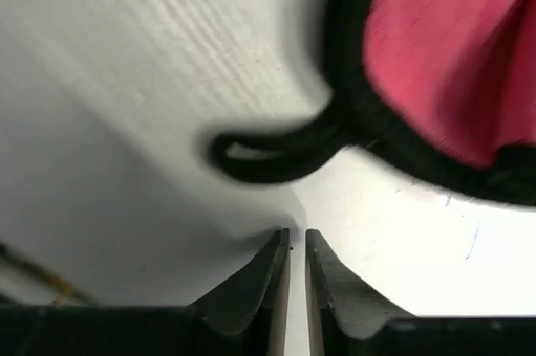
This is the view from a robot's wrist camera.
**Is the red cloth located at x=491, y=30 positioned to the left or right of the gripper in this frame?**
right

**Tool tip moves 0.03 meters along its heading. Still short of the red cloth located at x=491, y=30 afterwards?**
yes

